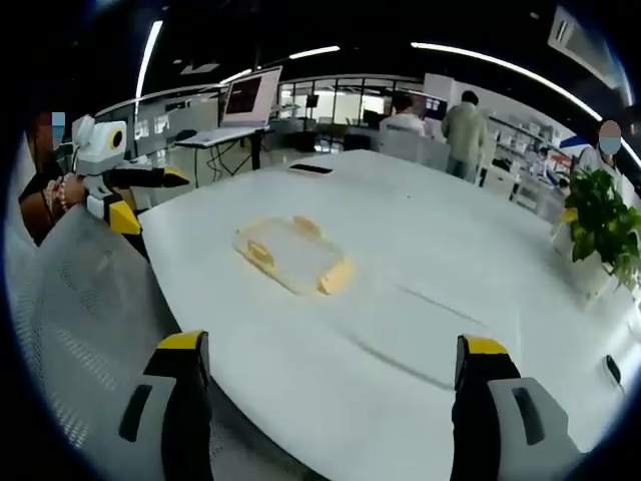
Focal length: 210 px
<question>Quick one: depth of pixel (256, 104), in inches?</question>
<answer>The distance from the camera to pixel (256, 104) comes out to 25.5 inches.</answer>
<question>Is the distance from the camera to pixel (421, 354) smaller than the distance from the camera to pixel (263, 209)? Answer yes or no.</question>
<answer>yes</answer>
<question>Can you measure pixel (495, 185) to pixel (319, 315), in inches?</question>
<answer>The Euclidean distance from pixel (495, 185) to pixel (319, 315) measures 131.0 inches.</answer>
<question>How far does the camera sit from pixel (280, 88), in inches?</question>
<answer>Along the camera's viewing axis, pixel (280, 88) is 176.0 inches out.</answer>
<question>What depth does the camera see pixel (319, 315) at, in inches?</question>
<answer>Pixel (319, 315) is at a depth of 9.1 inches.</answer>
